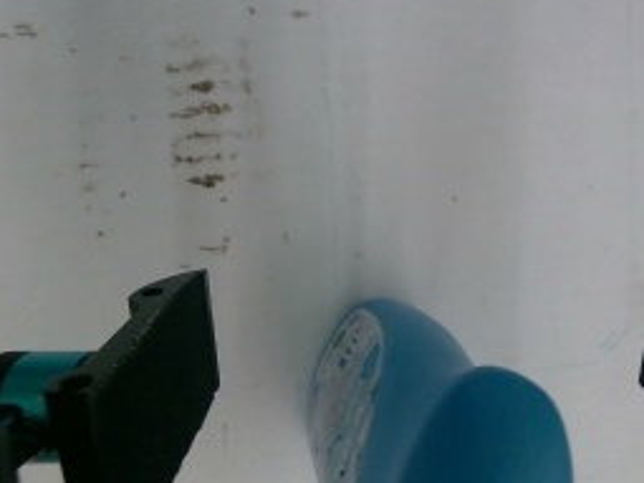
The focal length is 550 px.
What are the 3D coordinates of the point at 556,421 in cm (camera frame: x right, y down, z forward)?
(6.6, 5.0, 14.6)

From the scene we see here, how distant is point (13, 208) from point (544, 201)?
0.887ft

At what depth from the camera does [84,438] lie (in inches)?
2.50

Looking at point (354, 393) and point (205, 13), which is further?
point (205, 13)

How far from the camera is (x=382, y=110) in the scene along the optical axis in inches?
11.35

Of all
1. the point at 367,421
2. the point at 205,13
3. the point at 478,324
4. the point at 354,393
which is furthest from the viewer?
the point at 478,324

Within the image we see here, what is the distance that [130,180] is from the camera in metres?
0.27

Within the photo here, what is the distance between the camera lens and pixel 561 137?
11.89 inches

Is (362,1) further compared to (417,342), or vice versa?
(362,1)

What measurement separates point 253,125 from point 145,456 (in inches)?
8.79

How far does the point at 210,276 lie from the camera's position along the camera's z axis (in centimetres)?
28.1

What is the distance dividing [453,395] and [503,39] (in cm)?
22.2

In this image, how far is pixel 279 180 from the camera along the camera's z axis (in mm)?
283

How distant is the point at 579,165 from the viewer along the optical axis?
0.998 feet

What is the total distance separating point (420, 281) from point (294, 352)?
7.7 cm

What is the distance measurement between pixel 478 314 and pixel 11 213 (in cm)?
23.9

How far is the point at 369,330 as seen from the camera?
0.24 metres

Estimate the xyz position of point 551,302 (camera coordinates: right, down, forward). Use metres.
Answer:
(0.133, 0.035, 0.305)

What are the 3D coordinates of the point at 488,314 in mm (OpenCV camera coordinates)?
(94, 41, 300)

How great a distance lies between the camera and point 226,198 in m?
0.28

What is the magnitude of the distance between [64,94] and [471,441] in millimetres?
238

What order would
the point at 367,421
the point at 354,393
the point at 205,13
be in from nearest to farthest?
the point at 367,421 < the point at 354,393 < the point at 205,13

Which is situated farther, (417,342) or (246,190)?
(246,190)
